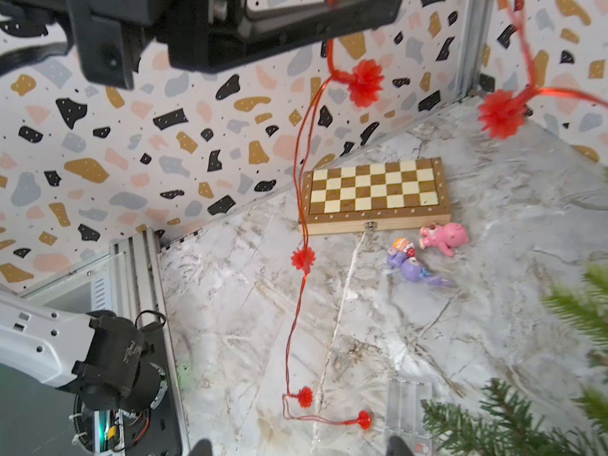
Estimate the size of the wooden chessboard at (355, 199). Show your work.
True size ≈ 23.0 cm
Edges: (304, 205), (447, 190)
Size in pixels = √((447 − 304)² + (205 − 190)²) = 144 px
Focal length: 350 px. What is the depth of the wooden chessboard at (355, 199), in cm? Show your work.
Distance from the camera = focal length × true size ÷ size in pixels = 350 × 23.0 ÷ 144 = 55.9 cm
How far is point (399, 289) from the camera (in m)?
0.502
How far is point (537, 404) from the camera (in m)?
0.388
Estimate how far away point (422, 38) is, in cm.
65.3
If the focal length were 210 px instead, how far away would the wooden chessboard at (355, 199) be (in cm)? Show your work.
Distance from the camera = focal length × true size ÷ size in pixels = 210 × 23.0 ÷ 144 = 33.5 cm
